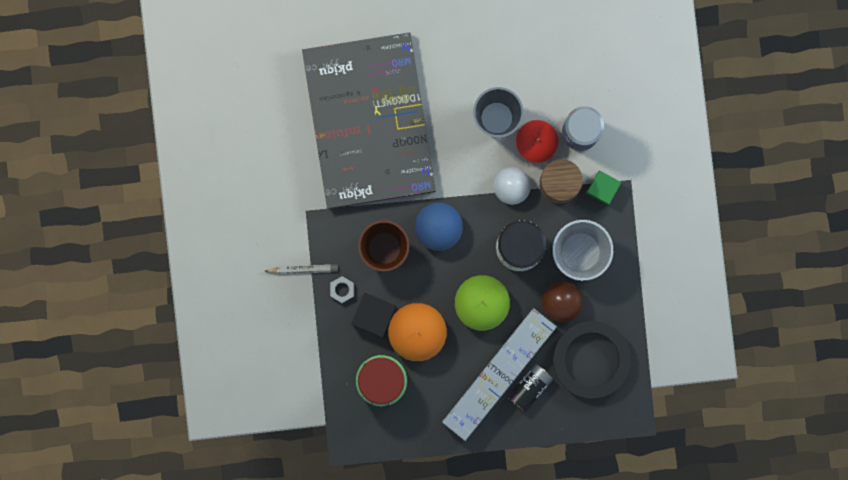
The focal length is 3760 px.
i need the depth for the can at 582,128 Its depth is about 16.8 ft.
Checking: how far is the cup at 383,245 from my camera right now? Approximately 17.2 ft.
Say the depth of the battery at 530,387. The depth is 17.1 ft.
